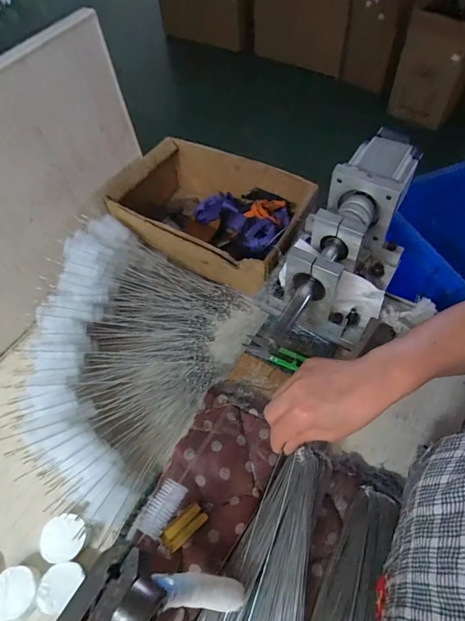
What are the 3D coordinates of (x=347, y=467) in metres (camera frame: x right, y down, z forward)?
(0.139, 0.189, 0.426)

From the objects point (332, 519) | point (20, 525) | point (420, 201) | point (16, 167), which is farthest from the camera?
point (420, 201)

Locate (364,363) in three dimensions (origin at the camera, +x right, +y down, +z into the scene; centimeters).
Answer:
(12.1, 5.0, 33.4)

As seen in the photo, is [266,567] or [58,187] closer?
[266,567]

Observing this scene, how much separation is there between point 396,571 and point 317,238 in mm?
355

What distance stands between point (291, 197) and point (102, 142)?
11.68 inches

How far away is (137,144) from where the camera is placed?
664 millimetres

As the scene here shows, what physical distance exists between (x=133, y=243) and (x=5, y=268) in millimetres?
168

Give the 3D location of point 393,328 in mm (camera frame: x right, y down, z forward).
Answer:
(236, 28, 537)

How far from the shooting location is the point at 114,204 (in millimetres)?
604

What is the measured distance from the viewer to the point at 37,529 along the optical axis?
0.427 m

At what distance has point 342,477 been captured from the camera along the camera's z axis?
0.419 metres

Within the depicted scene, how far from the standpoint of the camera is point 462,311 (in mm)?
372

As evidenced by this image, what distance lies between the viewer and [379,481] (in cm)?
41.6

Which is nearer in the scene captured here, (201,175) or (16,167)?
(16,167)

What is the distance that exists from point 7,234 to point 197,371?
0.981 ft

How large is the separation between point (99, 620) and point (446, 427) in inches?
16.61

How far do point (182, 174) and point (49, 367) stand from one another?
1.455ft

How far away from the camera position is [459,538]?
21.6 centimetres

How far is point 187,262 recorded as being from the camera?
60.7 cm

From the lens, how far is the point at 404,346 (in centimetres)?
33.8

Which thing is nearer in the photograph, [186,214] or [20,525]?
[20,525]

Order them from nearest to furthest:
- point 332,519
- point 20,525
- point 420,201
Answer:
point 332,519, point 20,525, point 420,201
